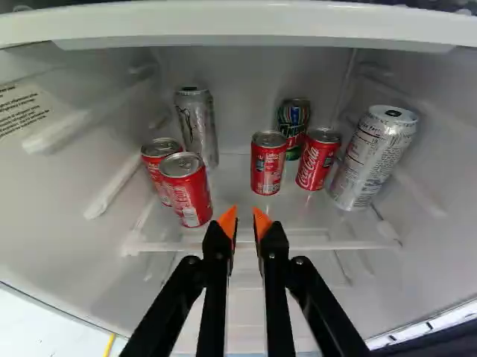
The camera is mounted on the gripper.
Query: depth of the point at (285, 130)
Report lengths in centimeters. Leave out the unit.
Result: 35.6
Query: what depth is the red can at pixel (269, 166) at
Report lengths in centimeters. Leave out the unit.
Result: 27.9
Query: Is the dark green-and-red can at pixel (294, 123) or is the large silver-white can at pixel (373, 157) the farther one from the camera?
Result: dark green-and-red can
